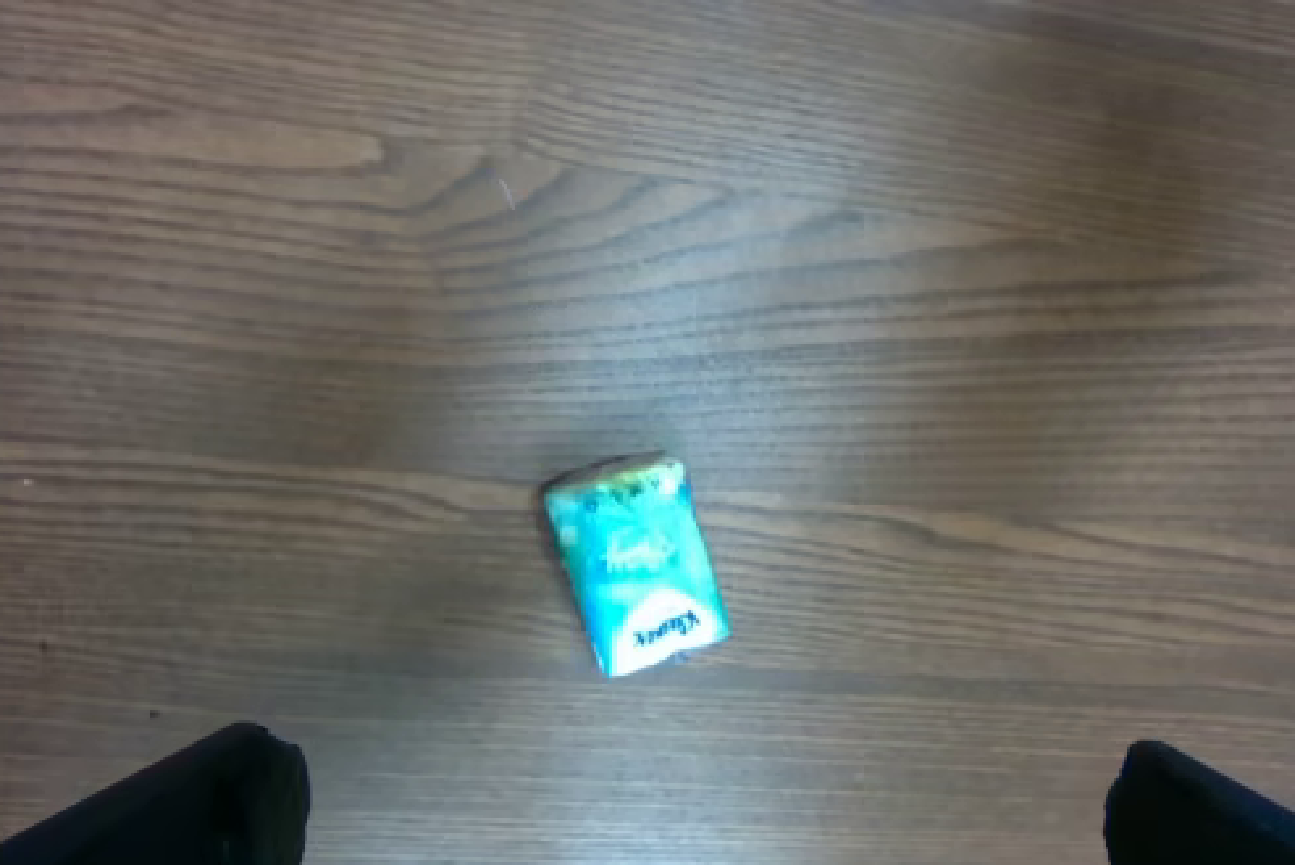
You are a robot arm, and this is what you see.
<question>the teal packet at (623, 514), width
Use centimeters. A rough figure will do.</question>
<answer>5 centimeters</answer>
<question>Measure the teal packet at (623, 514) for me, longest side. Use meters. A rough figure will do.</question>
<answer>0.08 meters</answer>
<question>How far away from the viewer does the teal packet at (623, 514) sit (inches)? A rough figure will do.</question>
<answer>12 inches</answer>
